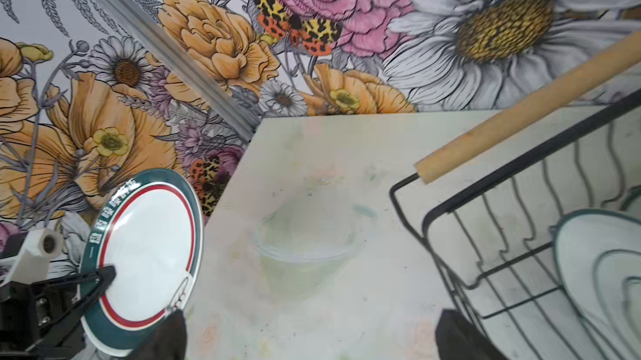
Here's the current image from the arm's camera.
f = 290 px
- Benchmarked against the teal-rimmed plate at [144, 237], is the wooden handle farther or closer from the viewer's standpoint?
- Closer.
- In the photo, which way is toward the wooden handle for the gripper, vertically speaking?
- Up.
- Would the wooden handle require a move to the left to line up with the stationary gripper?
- Yes.
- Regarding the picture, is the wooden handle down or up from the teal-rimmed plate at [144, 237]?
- Up.
